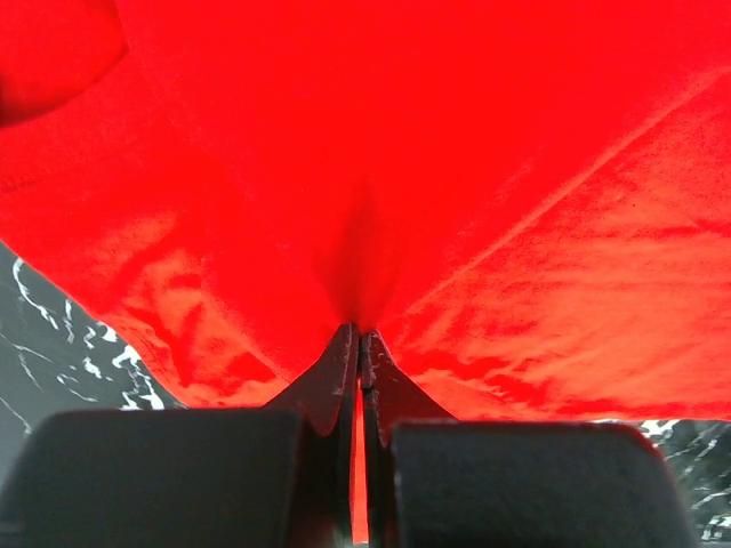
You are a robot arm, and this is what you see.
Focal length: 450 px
The point at (46, 82) and the point at (247, 230): how much farther off is the second one?
a. 2.5 cm
b. 3.9 cm
Answer: b
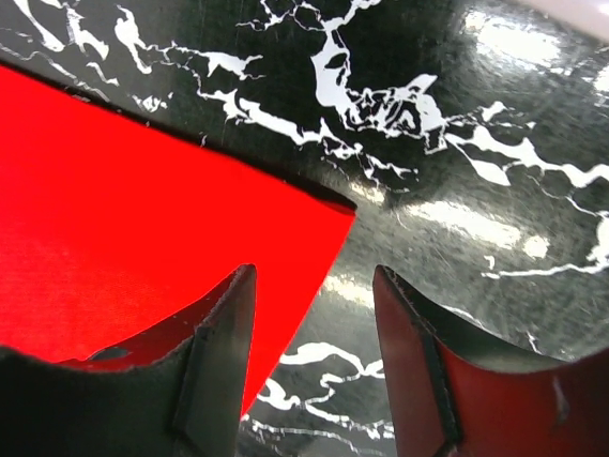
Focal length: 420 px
The point at (365, 25) and the point at (44, 229): how much farther off is the second one?
a. 3.7 cm
b. 7.9 cm
c. 0.8 cm
d. 1.7 cm
Answer: b
